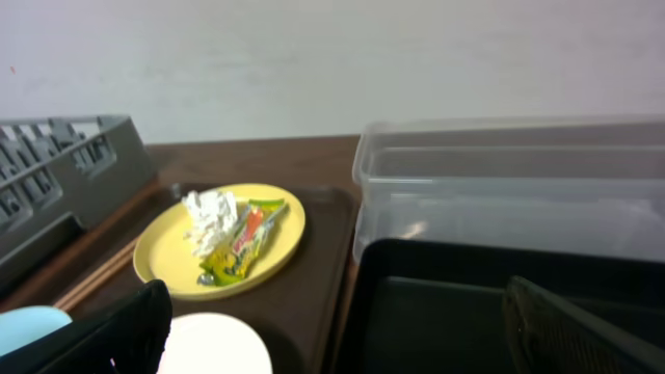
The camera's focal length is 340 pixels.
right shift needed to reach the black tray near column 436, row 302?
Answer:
yes
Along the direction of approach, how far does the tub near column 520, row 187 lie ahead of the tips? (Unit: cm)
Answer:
20.2 cm
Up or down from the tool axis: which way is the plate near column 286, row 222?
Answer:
down
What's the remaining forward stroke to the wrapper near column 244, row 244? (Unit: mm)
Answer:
229 mm
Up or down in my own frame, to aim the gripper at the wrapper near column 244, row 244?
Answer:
down
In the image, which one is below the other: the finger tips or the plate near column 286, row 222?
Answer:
the finger tips
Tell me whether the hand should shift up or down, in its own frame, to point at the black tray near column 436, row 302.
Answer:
down
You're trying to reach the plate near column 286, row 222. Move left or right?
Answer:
left
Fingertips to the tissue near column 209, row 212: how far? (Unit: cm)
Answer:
31.6 cm
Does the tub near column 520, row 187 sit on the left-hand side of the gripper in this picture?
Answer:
no
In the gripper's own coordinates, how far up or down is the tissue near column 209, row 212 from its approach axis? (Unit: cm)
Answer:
down by 11.4 cm
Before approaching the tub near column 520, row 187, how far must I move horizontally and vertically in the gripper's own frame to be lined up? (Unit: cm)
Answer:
right by 16.9 cm and down by 5.5 cm
